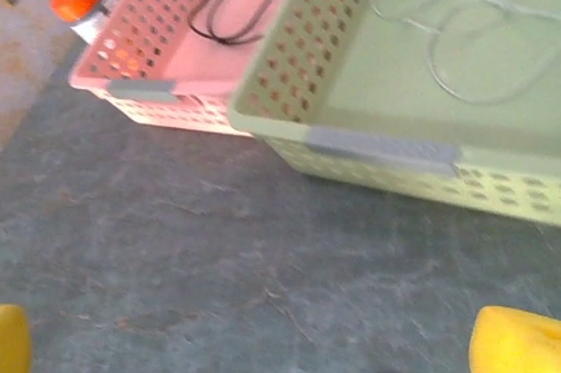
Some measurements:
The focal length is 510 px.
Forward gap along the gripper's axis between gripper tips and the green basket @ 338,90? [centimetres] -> approximately 29.5 cm
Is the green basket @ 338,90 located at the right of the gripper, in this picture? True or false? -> true
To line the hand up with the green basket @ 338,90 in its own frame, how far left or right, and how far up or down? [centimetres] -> right 6.7 cm, down 6.5 cm
